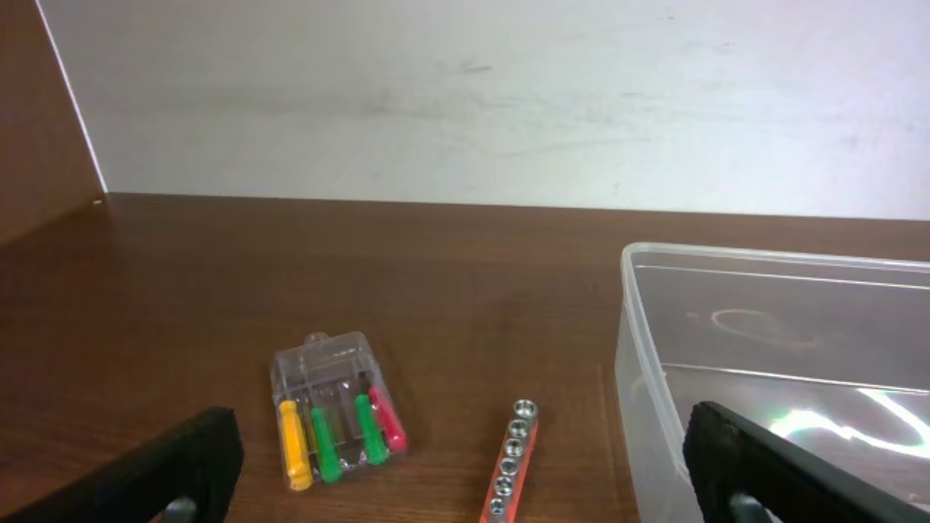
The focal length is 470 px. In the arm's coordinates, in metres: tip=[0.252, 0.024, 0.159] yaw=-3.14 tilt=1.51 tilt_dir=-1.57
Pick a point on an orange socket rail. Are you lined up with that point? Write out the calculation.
Orange socket rail: at (509, 458)
Where the gripper would land if lowered straight down: below the picture
Error right in the picture ~ 0.028 m
Error up in the picture ~ 0.117 m
Picture right, in the arm's axes = (cos(yaw), sin(yaw)) = (cos(-3.14), sin(-3.14)) = (-1.000, -0.002)
Picture up, in the arm's axes = (-sin(yaw), cos(yaw)) = (0.002, -1.000)
Move = error right * picture right + error up * picture up = 0.028 * (-1.000, -0.002) + 0.117 * (0.002, -1.000) = (-0.028, -0.117) m
New position = tip + move = (0.252, 0.024) + (-0.028, -0.117) = (0.224, -0.093) m
Distance to move = sqrt((-0.028)**2 + (-0.117)**2) = 0.120 m
Lined up (within 0.02 m)? 0.120 >= 0.02, so no
